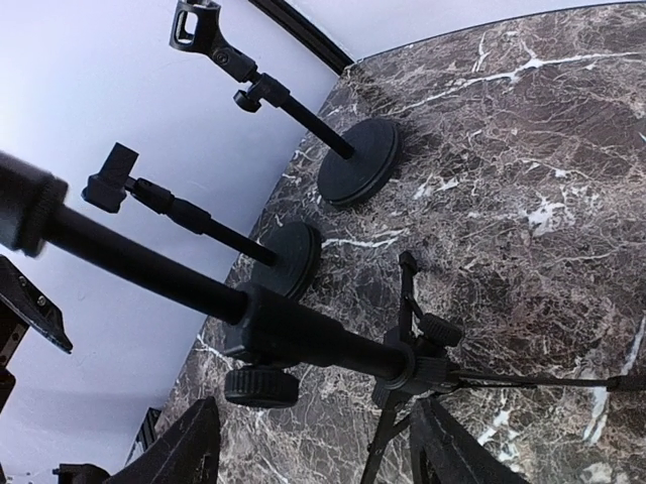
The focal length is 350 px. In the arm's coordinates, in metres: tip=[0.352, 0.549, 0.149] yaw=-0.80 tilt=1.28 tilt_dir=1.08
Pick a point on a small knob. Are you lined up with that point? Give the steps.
Small knob: at (249, 385)
Going straight down, the gripper lands at: (314, 418)
Error right in the picture ≈ -0.005 m
Error up in the picture ≈ 0.006 m
Picture right, in the arm's axes = (cos(yaw), sin(yaw)) = (cos(-0.80), sin(-0.80)) = (0.697, -0.717)
Picture up, in the arm's axes = (-sin(yaw), cos(yaw)) = (0.717, 0.697)
Move = error right × picture right + error up × picture up = -0.005 × (0.697, -0.717) + 0.006 × (0.717, 0.697) = (0.001, 0.008) m
Target = tip + move = (0.352, 0.549) + (0.001, 0.008) = (0.353, 0.557) m
Distance to move = √(0.001² + 0.008²) = 0.008 m
Lined up (within 0.02 m)? 0.008 < 0.02, so yes
